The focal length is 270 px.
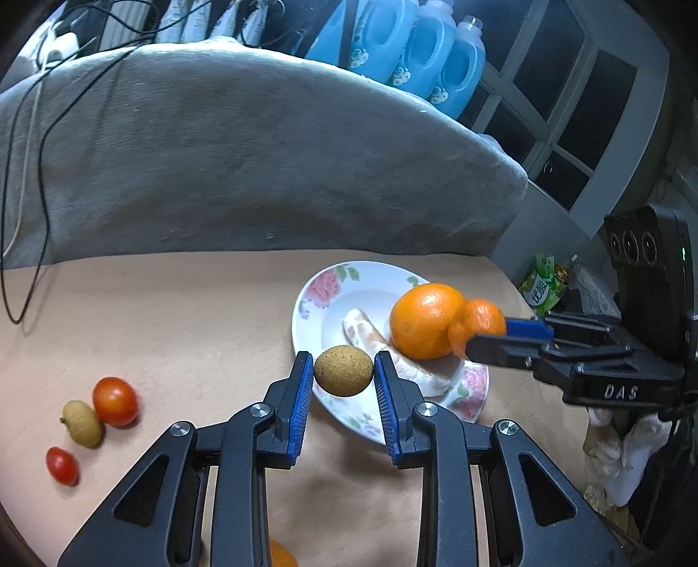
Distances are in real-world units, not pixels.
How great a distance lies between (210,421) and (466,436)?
14.9cm

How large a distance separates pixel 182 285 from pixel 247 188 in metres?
0.10

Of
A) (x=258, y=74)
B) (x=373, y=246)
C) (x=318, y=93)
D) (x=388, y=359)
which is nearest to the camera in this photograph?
(x=388, y=359)

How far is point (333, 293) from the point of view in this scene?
23.3 cm

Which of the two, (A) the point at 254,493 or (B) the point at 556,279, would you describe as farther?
(B) the point at 556,279

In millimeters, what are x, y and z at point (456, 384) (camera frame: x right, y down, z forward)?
(98, 83, 208)

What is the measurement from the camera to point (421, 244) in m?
0.36

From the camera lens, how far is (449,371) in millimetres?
217

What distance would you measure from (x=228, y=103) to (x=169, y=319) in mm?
168

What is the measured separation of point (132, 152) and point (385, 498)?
0.31m

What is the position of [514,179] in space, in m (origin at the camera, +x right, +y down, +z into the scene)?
(0.254, -0.163, 0.317)

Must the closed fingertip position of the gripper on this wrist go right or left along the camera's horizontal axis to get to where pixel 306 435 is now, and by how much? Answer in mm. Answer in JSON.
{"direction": "left", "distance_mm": 24}

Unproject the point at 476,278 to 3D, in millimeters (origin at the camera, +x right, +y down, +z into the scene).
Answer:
(205, -16, 381)

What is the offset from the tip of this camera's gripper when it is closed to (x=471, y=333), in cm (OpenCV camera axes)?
(7.8, -0.8, 1.8)

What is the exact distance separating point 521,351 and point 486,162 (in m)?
0.27

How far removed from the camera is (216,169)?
0.18 meters

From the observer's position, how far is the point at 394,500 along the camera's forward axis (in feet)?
0.46

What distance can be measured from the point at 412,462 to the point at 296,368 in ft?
0.20

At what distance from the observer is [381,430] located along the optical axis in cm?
15.4

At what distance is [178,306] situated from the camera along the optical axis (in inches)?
7.37

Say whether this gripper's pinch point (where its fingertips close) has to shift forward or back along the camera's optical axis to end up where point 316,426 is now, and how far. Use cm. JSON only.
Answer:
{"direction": "forward", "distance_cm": 3.6}

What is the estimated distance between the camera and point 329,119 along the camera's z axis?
0.611 feet

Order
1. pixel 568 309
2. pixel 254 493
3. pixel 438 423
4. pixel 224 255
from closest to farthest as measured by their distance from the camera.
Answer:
1. pixel 254 493
2. pixel 438 423
3. pixel 224 255
4. pixel 568 309

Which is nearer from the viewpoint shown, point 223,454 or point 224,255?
point 223,454

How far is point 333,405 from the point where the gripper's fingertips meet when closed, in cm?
4.3

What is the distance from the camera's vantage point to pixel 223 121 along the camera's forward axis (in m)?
0.15

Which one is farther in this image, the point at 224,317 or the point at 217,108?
the point at 224,317
